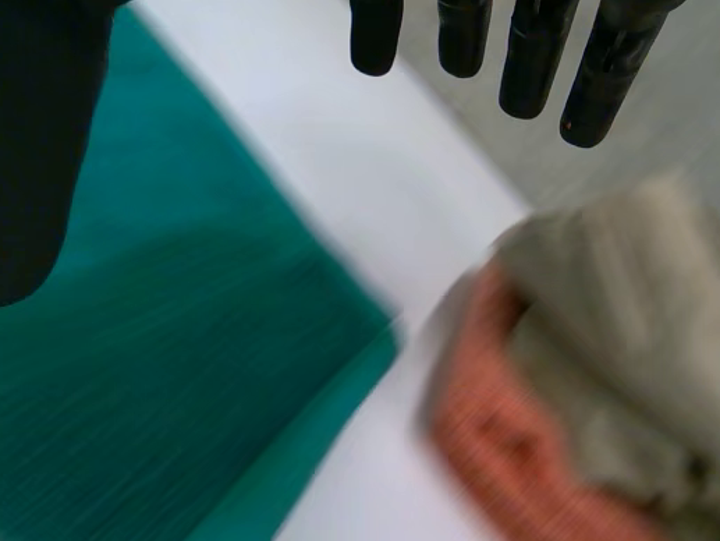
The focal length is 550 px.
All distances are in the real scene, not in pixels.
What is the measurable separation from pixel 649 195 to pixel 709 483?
111 mm

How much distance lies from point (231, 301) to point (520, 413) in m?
0.125

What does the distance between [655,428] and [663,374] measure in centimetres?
2.8

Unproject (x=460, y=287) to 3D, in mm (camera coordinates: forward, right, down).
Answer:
(380, 69, 12)

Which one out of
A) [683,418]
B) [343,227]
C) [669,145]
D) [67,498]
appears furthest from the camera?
[669,145]

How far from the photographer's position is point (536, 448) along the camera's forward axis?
225 mm

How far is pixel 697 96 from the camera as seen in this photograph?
530 mm

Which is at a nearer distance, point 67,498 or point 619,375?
point 67,498

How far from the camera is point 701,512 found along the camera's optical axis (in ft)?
0.729

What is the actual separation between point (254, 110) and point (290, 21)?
0.543ft

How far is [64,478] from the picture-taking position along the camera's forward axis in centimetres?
14.5

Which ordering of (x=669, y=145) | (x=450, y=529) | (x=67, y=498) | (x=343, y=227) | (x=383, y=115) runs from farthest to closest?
(x=669, y=145) > (x=383, y=115) > (x=343, y=227) > (x=450, y=529) > (x=67, y=498)

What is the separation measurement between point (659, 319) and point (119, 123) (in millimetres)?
233

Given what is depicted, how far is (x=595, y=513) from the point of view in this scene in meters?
0.223

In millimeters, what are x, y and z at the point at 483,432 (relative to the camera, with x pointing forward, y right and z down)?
(228, 51, 67)

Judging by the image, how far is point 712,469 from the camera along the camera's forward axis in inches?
7.86

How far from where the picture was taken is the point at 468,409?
0.753ft

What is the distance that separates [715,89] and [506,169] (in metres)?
0.211

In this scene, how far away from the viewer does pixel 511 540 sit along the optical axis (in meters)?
0.253

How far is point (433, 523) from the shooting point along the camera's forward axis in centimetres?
23.5

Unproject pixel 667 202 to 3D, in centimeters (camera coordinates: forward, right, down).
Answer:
(19.6, 11.0, -2.4)

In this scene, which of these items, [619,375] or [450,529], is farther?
[450,529]

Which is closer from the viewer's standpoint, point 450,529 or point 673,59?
point 450,529
